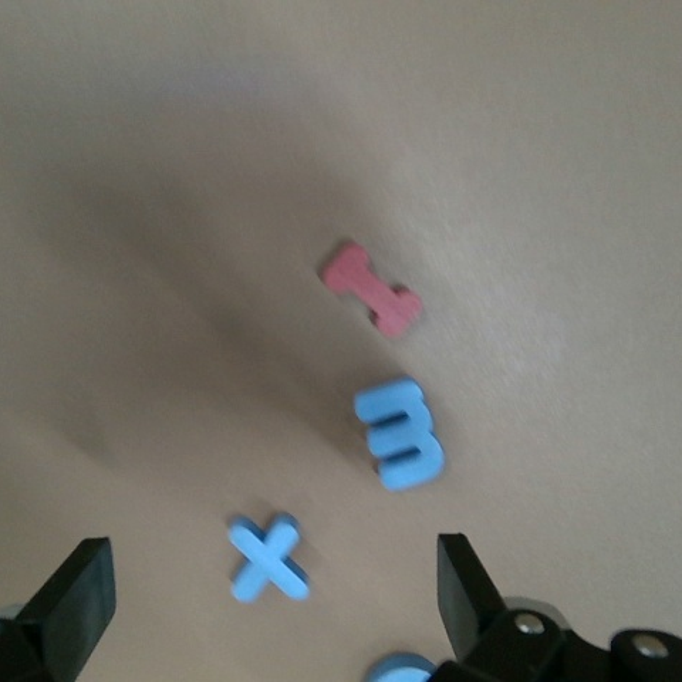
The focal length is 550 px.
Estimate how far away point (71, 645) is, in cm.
12.2
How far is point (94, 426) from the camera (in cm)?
20.3
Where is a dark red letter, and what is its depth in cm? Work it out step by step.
Location: (371, 289)
Edge pixels: (334, 257), (410, 323)
Size in the image = √((410 − 334)² + (323 − 257)²) = 101 px
Real size ≈ 3.4 cm
Distance from the camera = focal length × real size / size in the image = 550 × 3.4 / 101 = 18.5 cm
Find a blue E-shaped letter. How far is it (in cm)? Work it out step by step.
Location: (401, 434)
Edge pixels: (383, 385), (419, 484)
Size in the image = √((419 − 383)² + (484 − 385)²) = 105 px
Real size ≈ 3.8 cm
Distance from the camera = focal length × real size / size in the image = 550 × 3.8 / 105 = 19.9 cm
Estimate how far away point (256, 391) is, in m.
0.198
